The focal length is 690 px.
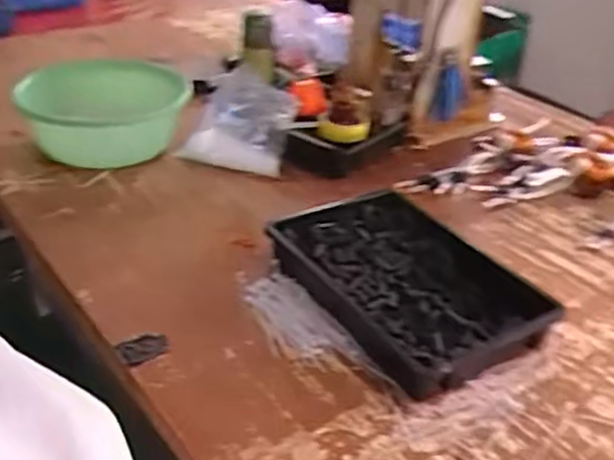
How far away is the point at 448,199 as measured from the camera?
1.262 meters

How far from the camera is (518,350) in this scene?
2.978 ft

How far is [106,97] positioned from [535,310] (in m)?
0.885

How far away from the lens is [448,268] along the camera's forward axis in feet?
3.294

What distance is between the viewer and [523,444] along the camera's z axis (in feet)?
2.537

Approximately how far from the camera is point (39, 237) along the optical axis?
1.101 meters

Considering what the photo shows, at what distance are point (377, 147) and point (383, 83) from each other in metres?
0.229

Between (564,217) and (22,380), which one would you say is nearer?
(22,380)

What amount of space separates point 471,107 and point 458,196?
46.2 centimetres

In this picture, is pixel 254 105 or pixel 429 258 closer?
pixel 429 258

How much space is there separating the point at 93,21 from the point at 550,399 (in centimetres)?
178.2

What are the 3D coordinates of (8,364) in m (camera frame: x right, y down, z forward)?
(-0.115, 0.052, 0.266)

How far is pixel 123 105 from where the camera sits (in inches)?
51.95

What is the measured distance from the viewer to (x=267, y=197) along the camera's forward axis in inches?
49.10

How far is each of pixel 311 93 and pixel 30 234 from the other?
670mm

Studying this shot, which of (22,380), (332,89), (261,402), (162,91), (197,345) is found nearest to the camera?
(22,380)

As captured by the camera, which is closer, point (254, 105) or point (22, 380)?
point (22, 380)

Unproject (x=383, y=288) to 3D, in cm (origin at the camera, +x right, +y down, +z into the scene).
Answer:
(10.8, 8.3, 97.8)

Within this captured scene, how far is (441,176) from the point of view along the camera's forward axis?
4.305ft

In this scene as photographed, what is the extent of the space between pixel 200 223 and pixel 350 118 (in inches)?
19.14

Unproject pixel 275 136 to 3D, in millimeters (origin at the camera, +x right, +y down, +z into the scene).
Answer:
(-62, -184, 1359)

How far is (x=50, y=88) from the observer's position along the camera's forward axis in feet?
4.346

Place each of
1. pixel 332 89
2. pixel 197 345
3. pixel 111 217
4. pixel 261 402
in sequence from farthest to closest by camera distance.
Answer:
pixel 332 89 → pixel 111 217 → pixel 197 345 → pixel 261 402
